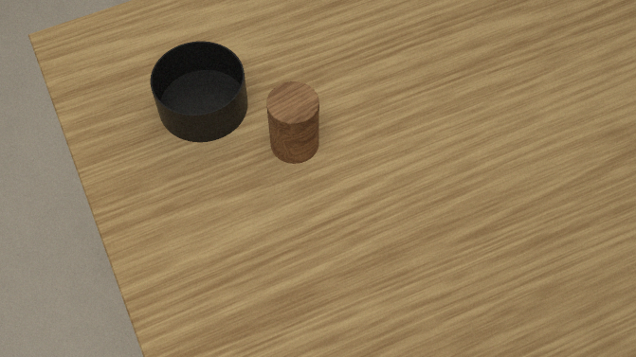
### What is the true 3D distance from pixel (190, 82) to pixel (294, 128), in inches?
~7.9 inches

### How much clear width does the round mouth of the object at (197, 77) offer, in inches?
~4.4 inches

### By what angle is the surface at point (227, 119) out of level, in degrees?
~90°

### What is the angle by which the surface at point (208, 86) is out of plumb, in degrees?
~90°

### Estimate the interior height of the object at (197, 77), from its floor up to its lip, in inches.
~2.1 inches

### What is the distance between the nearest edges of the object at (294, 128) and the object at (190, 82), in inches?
~1.8 inches

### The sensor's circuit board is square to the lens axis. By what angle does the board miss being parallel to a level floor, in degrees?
~32°

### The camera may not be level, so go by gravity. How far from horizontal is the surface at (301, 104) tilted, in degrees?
~0°

